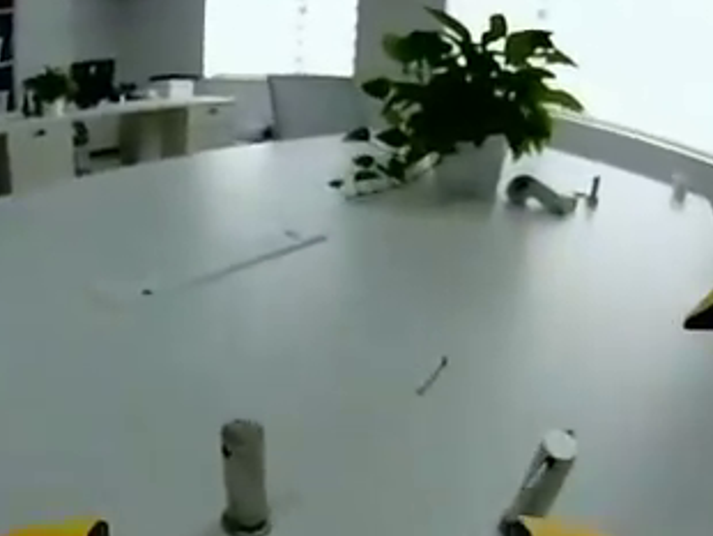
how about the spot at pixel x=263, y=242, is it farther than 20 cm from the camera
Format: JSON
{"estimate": true}
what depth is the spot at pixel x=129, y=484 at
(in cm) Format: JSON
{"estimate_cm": 23.0}
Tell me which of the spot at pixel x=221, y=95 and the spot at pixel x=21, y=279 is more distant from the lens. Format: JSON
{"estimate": "spot at pixel x=221, y=95"}
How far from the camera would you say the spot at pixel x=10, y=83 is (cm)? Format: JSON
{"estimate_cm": 374.7}
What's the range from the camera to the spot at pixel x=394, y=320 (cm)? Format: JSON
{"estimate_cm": 43.4}
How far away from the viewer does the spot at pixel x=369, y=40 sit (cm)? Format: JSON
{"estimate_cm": 284.6}
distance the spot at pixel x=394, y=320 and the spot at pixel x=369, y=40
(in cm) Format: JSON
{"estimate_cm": 283.5}
